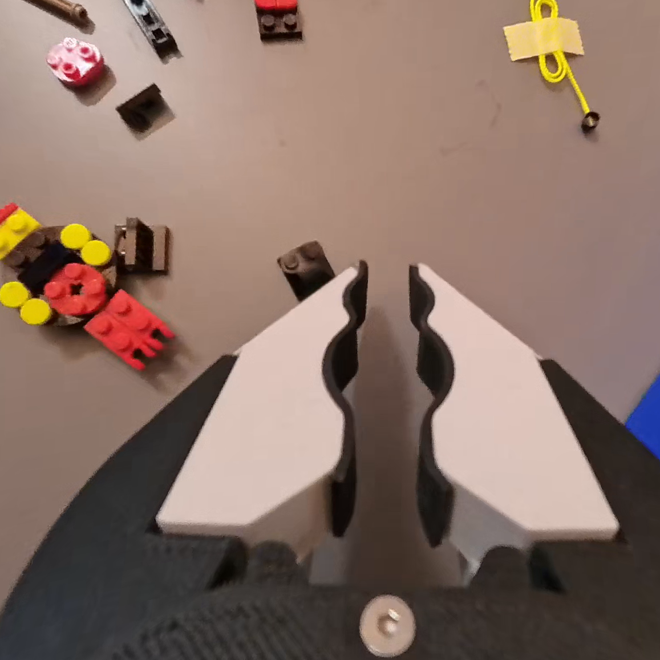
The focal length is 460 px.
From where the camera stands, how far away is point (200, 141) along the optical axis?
6.71 inches

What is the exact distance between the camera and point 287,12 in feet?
0.56

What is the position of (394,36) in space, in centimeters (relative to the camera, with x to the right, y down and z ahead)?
(2.7, -11.9, 17.6)

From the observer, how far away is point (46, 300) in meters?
0.15

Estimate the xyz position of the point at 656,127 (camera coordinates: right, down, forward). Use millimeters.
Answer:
(140, -88, 176)

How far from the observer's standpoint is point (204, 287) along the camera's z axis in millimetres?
166

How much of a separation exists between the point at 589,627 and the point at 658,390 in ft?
0.48

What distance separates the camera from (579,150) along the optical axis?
0.571 feet

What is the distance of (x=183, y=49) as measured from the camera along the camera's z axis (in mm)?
173

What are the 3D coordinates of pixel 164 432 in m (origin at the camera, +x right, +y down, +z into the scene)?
(-0.027, 0.017, 0.083)

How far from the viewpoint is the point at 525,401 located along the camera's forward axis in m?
0.08

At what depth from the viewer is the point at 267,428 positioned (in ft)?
0.27

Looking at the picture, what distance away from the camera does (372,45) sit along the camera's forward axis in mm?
176
